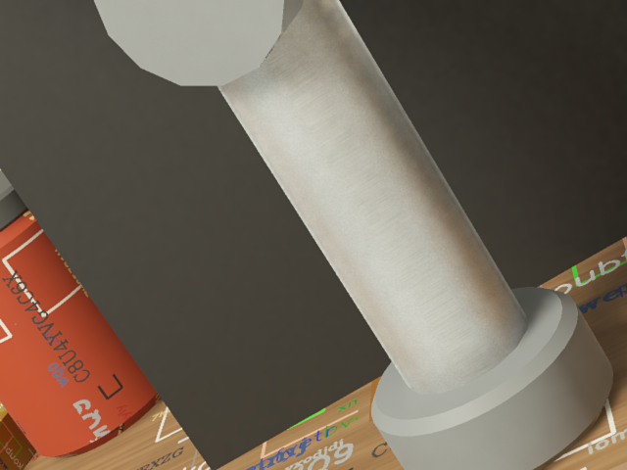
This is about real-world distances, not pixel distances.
(1) Can you estimate how far the point at 407,105 is from the point at 534,258? A rough figure will do.
Solution: approximately 9 centimeters
(2) Which one is farther, camera-wise: the point at 506,411 or the point at 407,105?
Solution: the point at 407,105
(3) I wonder if the point at 491,340 is further away from the camera than the point at 534,258.
Solution: no
